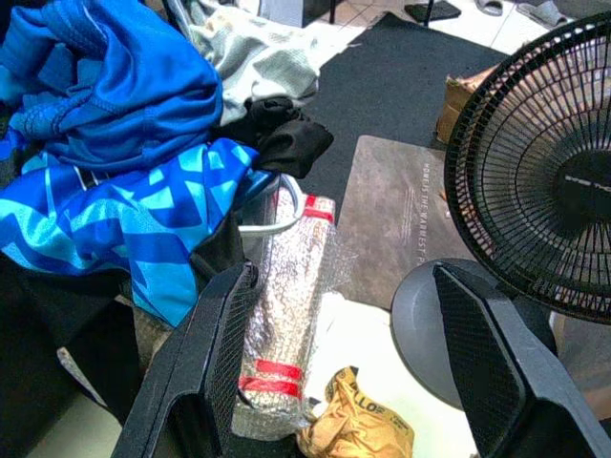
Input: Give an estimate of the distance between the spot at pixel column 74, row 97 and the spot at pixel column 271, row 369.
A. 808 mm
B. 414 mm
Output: B. 414 mm
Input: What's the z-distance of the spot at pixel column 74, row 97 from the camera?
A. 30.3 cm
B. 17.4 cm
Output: A. 30.3 cm
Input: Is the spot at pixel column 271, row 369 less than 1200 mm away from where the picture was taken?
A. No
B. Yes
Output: B. Yes
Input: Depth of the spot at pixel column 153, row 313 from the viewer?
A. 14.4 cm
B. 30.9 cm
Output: B. 30.9 cm
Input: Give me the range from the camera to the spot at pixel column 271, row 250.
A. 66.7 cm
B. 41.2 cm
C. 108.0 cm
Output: A. 66.7 cm
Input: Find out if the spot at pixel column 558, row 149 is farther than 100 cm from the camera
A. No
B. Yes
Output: A. No
